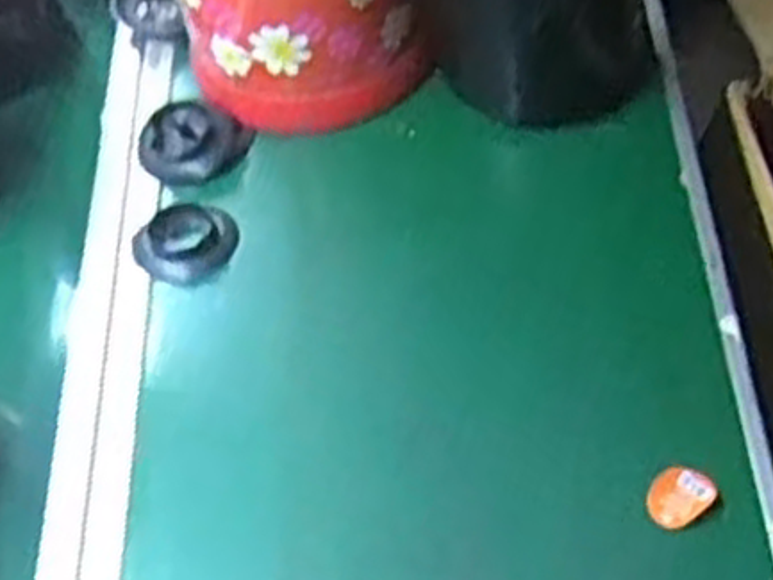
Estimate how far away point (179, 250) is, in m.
0.75
